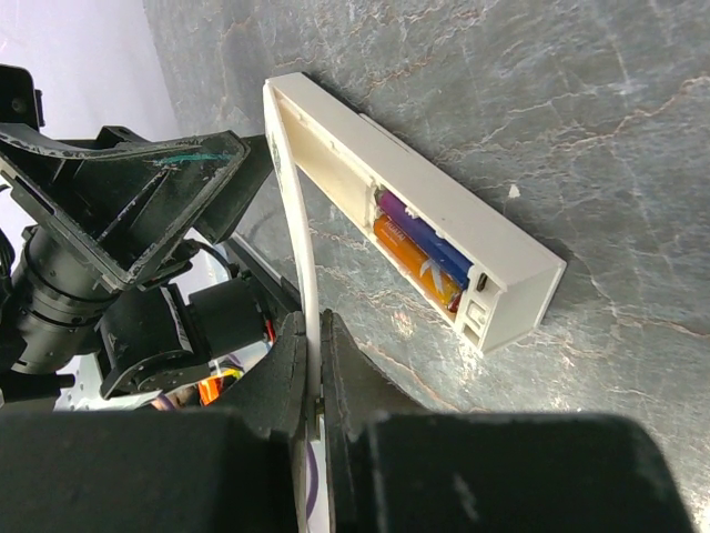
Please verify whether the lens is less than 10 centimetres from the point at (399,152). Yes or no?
No
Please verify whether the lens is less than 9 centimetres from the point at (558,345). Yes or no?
No
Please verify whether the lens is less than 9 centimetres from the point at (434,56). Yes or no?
No
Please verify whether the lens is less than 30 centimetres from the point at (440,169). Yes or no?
Yes
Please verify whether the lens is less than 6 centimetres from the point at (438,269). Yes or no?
No
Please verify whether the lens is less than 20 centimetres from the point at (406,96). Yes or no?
Yes
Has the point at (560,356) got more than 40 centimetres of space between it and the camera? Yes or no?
No
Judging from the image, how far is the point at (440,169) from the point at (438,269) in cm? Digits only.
3.9
